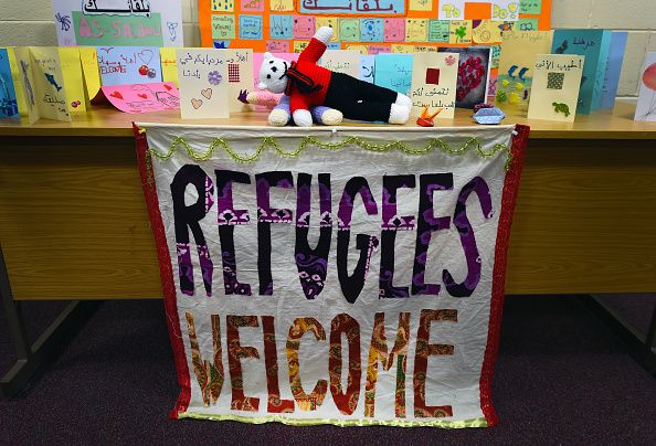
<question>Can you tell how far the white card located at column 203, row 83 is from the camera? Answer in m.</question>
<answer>1.68</answer>
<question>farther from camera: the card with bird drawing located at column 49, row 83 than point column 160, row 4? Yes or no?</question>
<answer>No</answer>
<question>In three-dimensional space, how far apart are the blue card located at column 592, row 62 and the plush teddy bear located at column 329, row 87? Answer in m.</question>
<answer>0.74</answer>
